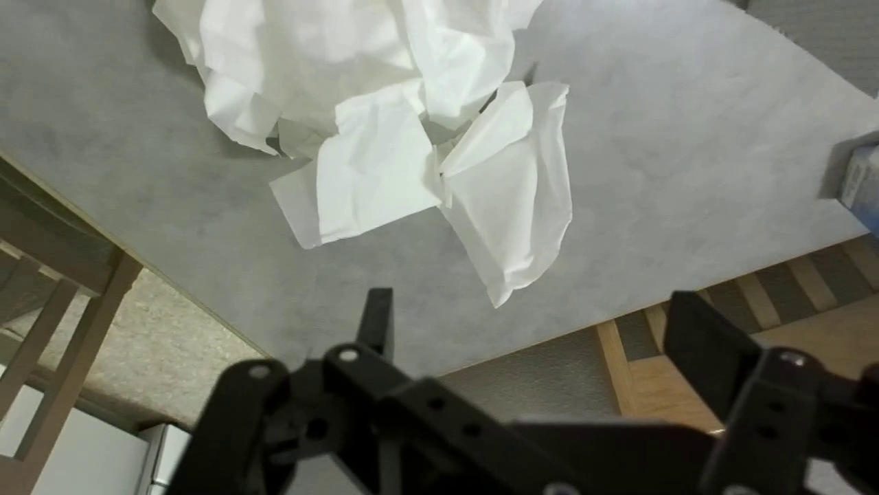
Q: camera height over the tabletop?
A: The camera is at 37.0 cm.
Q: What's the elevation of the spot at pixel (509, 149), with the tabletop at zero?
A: Its height is 8.6 cm.
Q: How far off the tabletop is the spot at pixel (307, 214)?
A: It's 11.4 cm up.
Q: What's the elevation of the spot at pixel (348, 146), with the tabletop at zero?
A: Its height is 11.4 cm.
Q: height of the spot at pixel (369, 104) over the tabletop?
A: It's 11.6 cm up.
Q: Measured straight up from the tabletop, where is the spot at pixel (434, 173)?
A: It's 8.9 cm up.
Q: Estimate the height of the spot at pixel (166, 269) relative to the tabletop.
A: Its height is 0.0 cm.
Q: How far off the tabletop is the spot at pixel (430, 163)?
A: It's 8.9 cm up.
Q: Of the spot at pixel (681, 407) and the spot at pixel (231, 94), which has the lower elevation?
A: The spot at pixel (231, 94) is lower.
